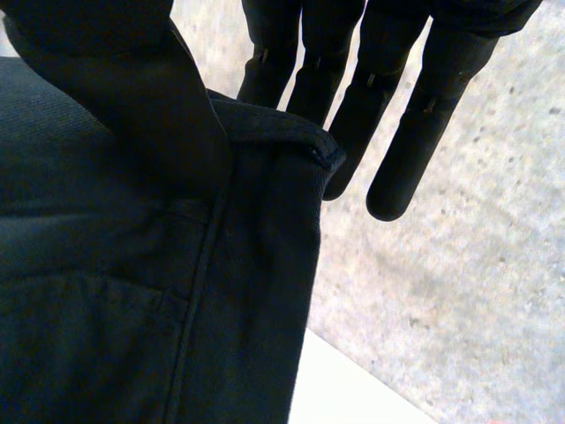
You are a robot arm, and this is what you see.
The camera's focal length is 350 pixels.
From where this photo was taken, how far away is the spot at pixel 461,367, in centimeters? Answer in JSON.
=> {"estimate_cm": 49.0}
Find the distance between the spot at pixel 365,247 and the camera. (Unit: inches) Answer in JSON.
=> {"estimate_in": 20.6}
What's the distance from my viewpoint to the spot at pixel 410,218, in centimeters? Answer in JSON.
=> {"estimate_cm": 50.3}
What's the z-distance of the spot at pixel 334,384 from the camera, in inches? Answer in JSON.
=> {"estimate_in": 17.5}
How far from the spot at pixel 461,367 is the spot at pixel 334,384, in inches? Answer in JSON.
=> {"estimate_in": 7.6}
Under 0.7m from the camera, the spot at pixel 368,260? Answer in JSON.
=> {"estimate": true}
